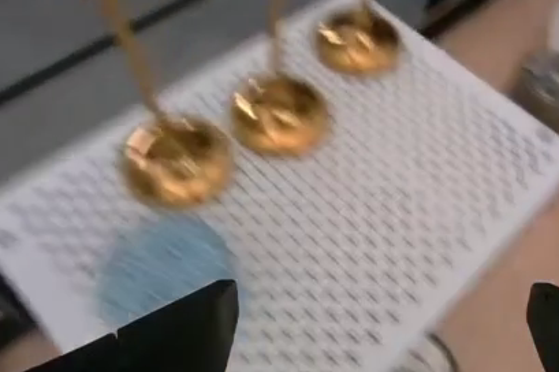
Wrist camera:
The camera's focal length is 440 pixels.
The gold candle stick holder at (x=176, y=164), left or right of the fingertips, and how much? Round it. Say it as you would aloud. left: four inches
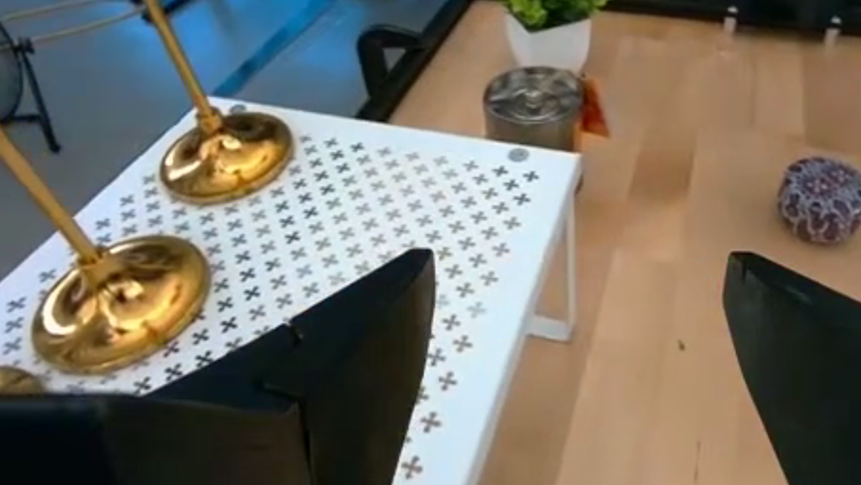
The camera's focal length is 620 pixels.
The gold candle stick holder at (x=221, y=162), left or right of the fingertips, and how much? Round it. Say it as you would aloud. left: six inches
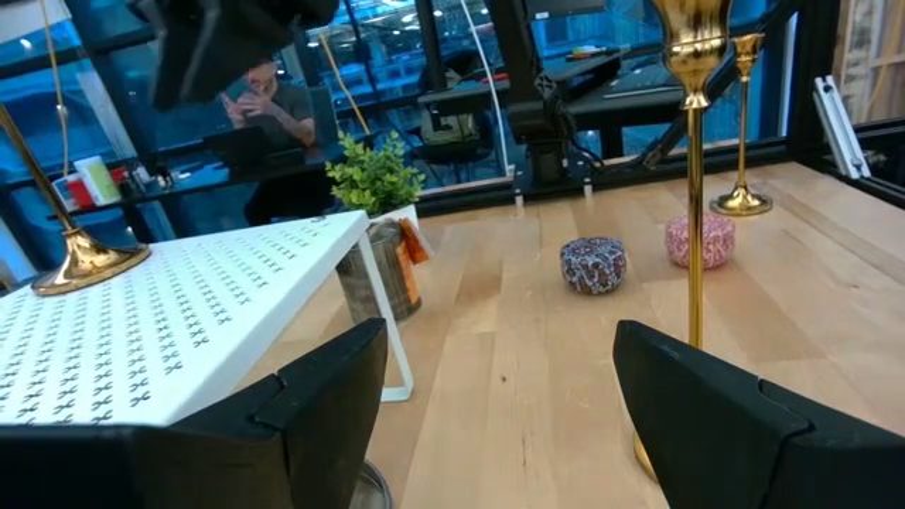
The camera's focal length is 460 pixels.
The gold candle stick holder at (x=696, y=51), left or right of the fingertips, and how much? Round it. Say it as you would aloud. right: four inches
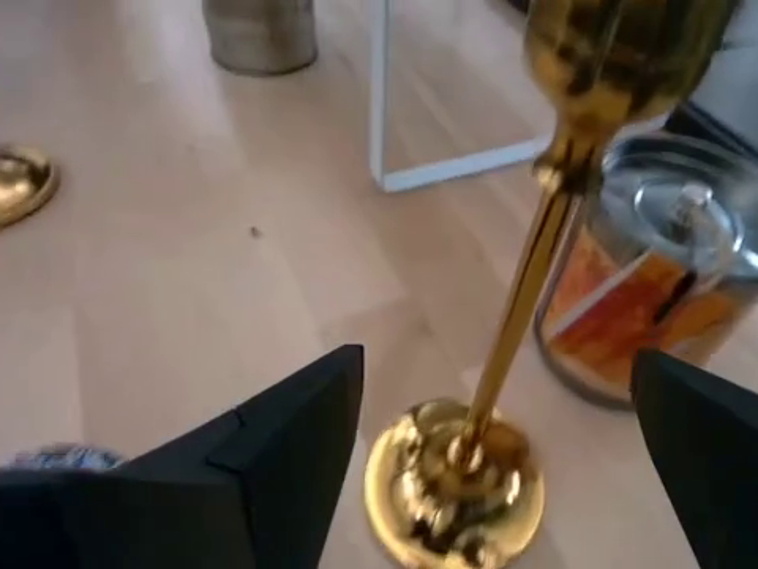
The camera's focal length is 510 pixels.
The tall shiny gold metal candlestick at (x=7, y=176), left or right of the fingertips, and how much? Round it. Say it as you would aloud. left: nine inches
